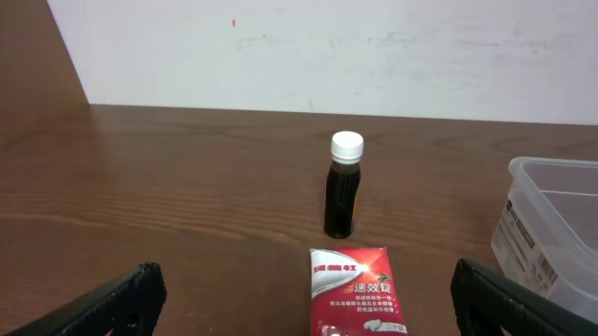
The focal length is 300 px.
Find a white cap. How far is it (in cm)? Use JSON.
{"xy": [348, 140], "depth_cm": 28.1}
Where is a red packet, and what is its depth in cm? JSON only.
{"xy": [356, 306], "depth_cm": 22.4}
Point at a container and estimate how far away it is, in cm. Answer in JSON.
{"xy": [545, 239], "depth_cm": 22.9}
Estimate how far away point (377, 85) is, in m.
0.564
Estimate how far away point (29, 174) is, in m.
0.445
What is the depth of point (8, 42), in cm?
51.0
